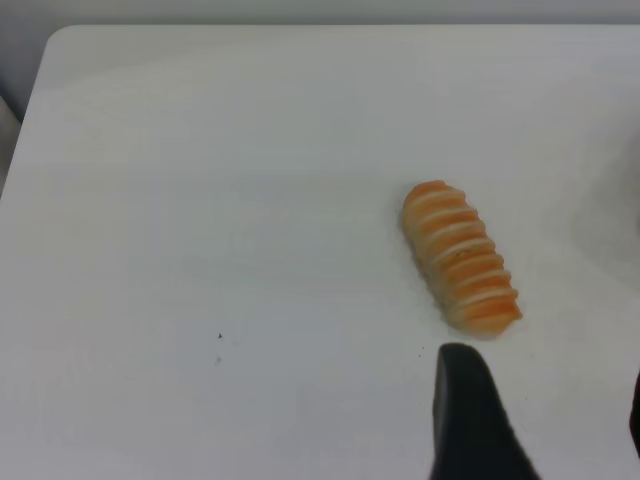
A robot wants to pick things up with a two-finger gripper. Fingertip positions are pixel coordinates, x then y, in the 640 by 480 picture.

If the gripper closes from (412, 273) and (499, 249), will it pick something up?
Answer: Yes

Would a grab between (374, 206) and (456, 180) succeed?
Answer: No

